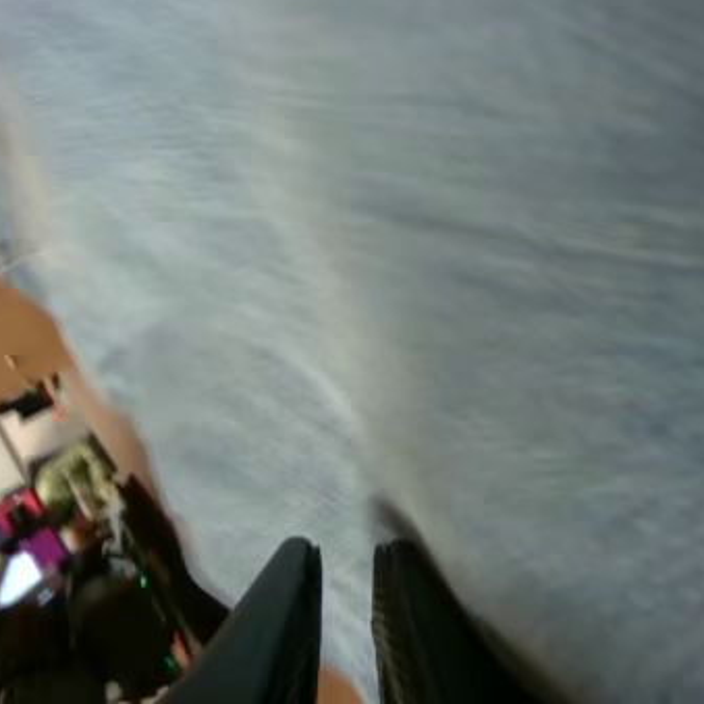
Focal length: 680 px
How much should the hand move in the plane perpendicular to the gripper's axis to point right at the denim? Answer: Right 1.8 centimeters and up 4.9 centimeters
